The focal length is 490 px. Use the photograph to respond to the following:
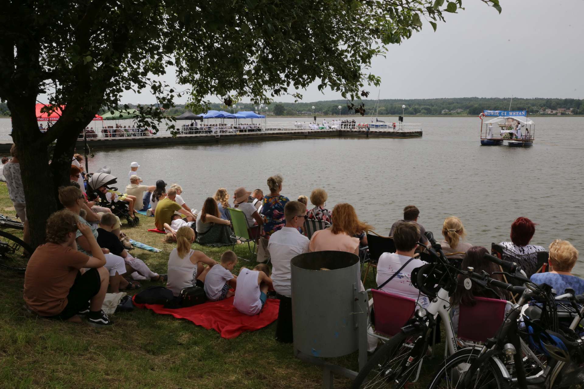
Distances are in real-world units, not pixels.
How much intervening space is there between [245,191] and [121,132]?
38643 millimetres

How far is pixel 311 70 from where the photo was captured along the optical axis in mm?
6168

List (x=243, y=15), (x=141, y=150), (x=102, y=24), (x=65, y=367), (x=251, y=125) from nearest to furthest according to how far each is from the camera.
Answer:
(x=65, y=367)
(x=243, y=15)
(x=102, y=24)
(x=141, y=150)
(x=251, y=125)

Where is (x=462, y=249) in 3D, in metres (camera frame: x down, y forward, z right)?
(0.63, 5.65, 1.98)

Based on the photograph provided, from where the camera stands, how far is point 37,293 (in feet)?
14.2

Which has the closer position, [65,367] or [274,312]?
[65,367]

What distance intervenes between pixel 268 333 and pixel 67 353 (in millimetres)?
1952

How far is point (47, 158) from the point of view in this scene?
20.5 ft

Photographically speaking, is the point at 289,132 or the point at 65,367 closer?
the point at 65,367

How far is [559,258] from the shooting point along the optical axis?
13.4 ft

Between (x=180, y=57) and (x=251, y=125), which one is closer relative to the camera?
(x=180, y=57)

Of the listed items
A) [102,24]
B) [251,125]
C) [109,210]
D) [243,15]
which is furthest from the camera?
[251,125]

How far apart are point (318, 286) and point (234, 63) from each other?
3.37 meters

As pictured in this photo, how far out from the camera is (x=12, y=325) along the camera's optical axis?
13.1 ft

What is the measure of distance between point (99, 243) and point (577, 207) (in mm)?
17749

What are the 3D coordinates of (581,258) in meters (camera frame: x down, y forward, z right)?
(1.45, 10.98, 6.53)

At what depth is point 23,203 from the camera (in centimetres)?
746

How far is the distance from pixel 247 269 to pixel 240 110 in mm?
65476

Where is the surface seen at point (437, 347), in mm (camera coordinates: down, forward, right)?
(1458, 4629, 1388)

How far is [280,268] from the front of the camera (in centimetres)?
515

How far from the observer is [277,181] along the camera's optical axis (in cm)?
728

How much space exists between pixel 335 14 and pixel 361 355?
4756mm

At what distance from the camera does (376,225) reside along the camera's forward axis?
14523 millimetres
